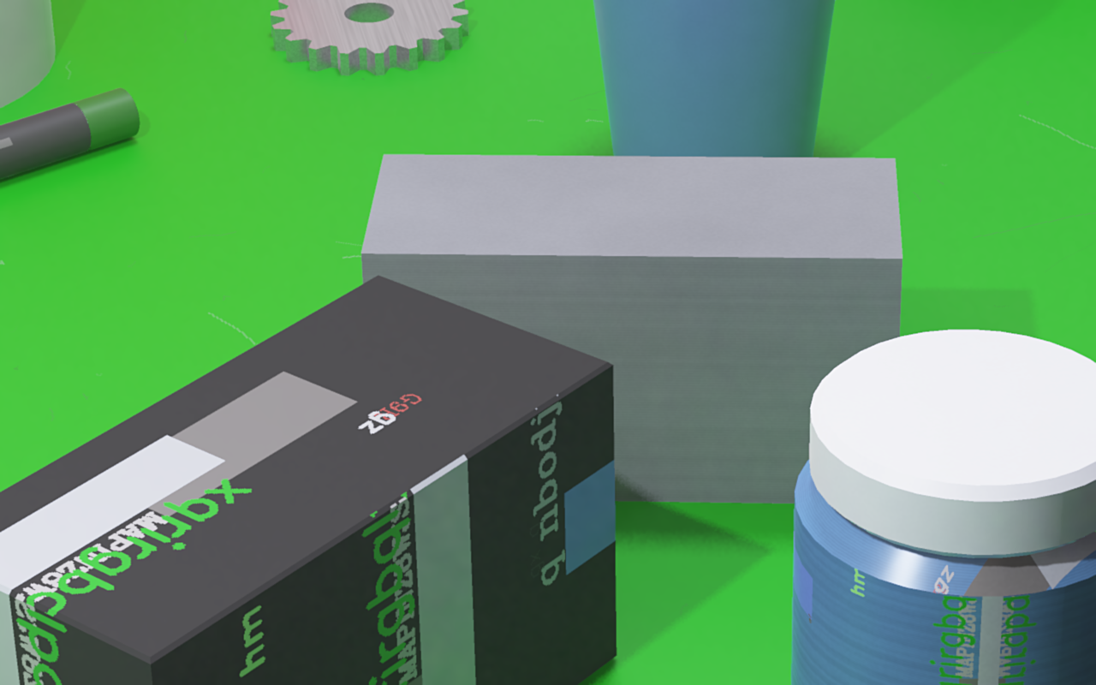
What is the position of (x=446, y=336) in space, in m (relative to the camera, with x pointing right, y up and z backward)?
(-0.021, 0.001, -0.690)

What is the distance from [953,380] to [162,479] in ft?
0.507

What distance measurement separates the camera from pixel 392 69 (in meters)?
0.982

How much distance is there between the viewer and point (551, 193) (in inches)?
30.19

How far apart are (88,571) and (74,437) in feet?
0.621

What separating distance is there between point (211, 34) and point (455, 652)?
0.384 meters

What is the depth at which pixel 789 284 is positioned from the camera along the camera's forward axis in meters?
0.741

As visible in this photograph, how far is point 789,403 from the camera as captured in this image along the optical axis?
75.6cm

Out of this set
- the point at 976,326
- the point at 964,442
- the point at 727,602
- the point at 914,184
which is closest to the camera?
the point at 964,442

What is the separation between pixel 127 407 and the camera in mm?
813

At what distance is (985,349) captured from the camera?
0.616 m

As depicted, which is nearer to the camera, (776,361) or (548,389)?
(548,389)

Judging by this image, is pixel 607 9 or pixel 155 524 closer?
pixel 155 524

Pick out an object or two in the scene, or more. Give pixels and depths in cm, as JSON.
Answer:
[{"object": "block", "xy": [665, 290], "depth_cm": 74.3}]

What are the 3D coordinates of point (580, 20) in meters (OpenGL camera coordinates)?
(0.010, 0.098, -1.011)

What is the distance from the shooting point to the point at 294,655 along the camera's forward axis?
623mm

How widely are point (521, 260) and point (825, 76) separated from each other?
25.3 cm

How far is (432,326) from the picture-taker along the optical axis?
69.4 cm
